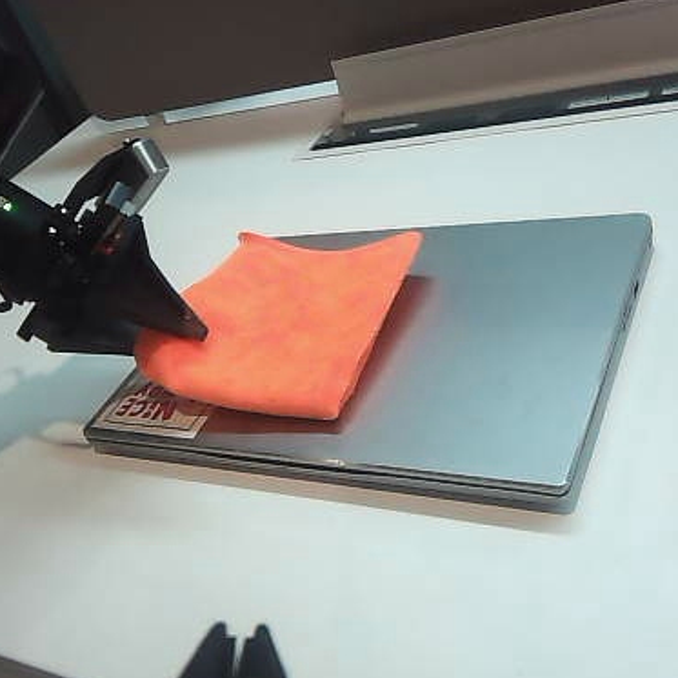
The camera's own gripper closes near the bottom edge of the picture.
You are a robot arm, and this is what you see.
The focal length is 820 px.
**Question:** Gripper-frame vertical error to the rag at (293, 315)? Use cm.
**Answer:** down 18.7 cm

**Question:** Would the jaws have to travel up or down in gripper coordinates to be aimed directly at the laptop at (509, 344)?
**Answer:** down

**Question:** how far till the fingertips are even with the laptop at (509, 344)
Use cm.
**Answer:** approx. 33.8 cm

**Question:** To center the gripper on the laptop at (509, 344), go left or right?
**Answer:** right

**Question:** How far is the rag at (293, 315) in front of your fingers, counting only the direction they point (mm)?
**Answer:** approx. 405 mm

